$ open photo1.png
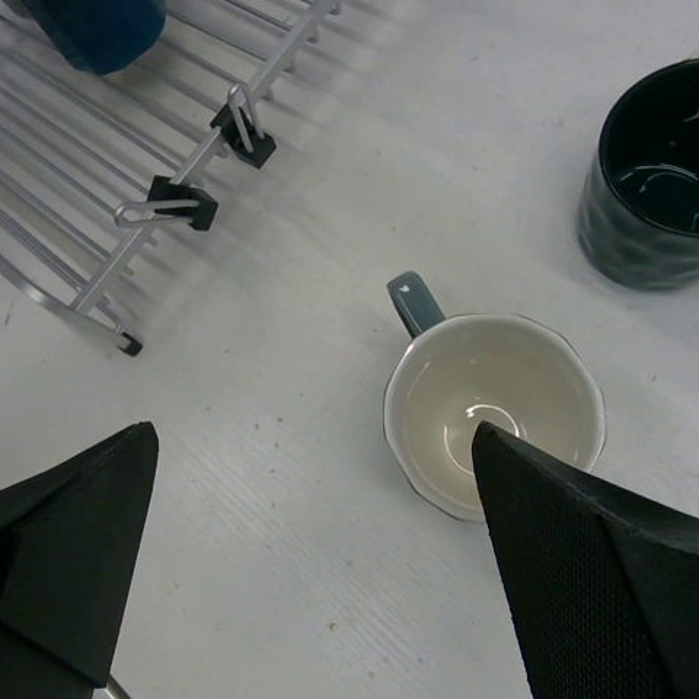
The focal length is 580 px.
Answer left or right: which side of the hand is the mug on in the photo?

right

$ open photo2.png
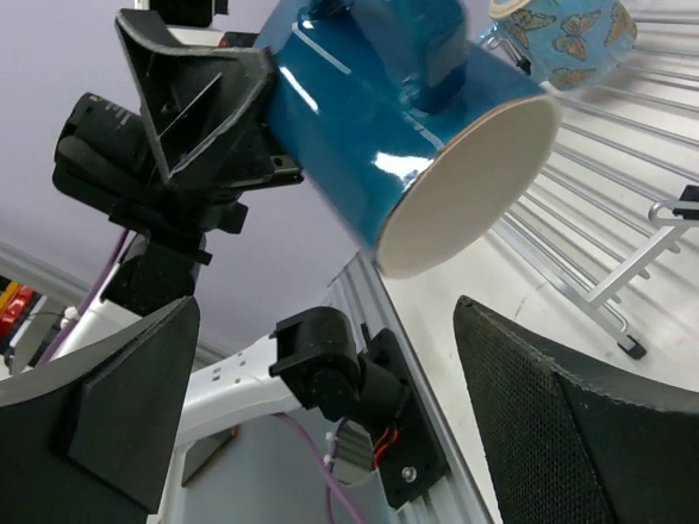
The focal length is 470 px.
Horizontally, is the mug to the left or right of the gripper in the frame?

right

